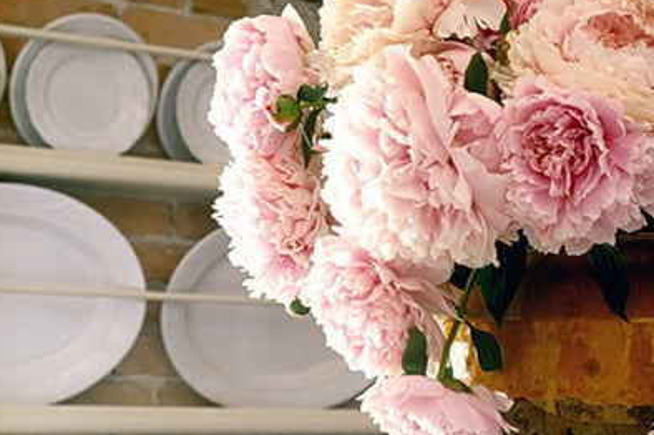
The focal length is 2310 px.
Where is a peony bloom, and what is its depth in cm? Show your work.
Location: (414, 165)
Opposite edges: (372, 65), (449, 271)
Apparent size = √((449 - 372)² + (271 - 65)²) = 220 px
True size ≈ 16.3 cm
Depth = focal length × true size / apparent size = 2310 × 16.3 / 220 = 171.2 cm
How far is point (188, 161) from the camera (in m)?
3.80
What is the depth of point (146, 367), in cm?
377.6
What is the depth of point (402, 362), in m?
1.79
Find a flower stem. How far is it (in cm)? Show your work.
Location: (455, 326)
Opposite edges: (439, 377), (473, 273)
Apparent size = √((473 - 439)² + (377 - 273)²) = 109 px
True size ≈ 8.6 cm
Depth = focal length × true size / apparent size = 2310 × 8.6 / 109 = 182.3 cm
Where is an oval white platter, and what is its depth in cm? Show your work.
Location: (248, 341)
Opposite edges: (168, 286), (336, 404)
Apparent size = √((336 - 168)² + (404 - 286)²) = 205 px
True size ≈ 34.3 cm
Depth = focal length × true size / apparent size = 2310 × 34.3 / 205 = 386.5 cm
